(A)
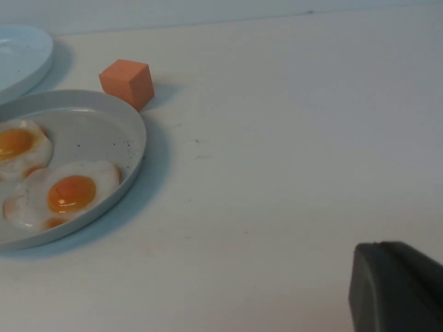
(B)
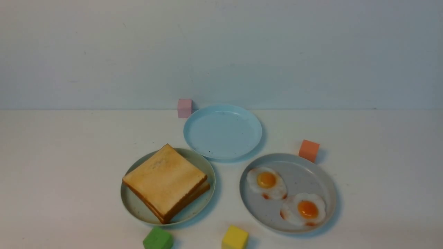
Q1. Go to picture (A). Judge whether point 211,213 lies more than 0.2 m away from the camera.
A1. Yep.

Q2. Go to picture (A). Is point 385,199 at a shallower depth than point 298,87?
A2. Yep.

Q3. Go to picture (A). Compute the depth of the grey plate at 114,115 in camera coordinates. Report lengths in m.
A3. 0.403 m.

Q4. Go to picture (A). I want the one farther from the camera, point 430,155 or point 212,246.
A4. Point 430,155.

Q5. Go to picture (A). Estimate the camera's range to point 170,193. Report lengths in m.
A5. 0.333 m.

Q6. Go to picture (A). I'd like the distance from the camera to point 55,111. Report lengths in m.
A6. 0.420 m.

